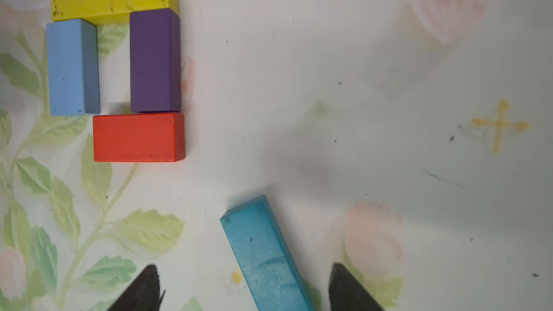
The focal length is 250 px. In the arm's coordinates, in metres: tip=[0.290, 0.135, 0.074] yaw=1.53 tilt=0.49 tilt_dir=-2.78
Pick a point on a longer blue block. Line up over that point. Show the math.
Longer blue block: at (270, 268)
Going straight down, the gripper lands at: (263, 221)
Gap right in the picture ≈ 0.004 m
Gap up in the picture ≈ -0.027 m
Picture right, in the arm's axes = (cos(yaw), sin(yaw)) = (cos(1.53), sin(1.53)) = (0.041, 0.999)
Picture up, in the arm's axes = (-sin(yaw), cos(yaw)) = (-0.999, 0.041)
Move = gap right × picture right + gap up × picture up = 0.004 × (0.041, 0.999) + (-0.027) × (-0.999, 0.041) = (0.027, 0.003) m
Goal = tip + move = (0.290, 0.135) + (0.027, 0.003) = (0.317, 0.138) m
Length of the move = √(0.027² + 0.003²) = 0.027 m
Lined up already (within 0.02 m)? 0.027 ≥ 0.02, so no
